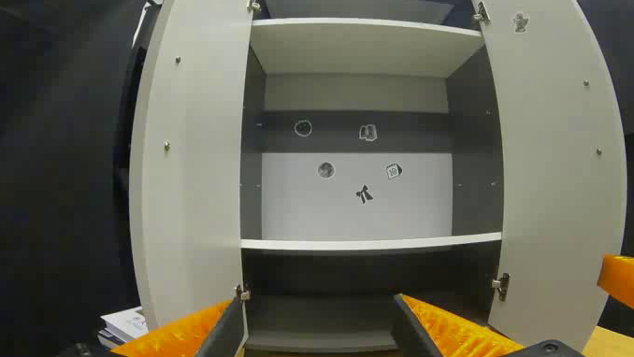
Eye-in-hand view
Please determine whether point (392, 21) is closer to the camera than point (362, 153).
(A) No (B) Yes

(B) Yes

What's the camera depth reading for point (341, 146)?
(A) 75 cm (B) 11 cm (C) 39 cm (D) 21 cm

(A) 75 cm

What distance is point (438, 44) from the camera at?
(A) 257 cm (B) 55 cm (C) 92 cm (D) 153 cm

(B) 55 cm

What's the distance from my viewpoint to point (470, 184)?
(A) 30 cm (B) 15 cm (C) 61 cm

(C) 61 cm

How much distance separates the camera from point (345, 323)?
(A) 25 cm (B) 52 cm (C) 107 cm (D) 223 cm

(B) 52 cm

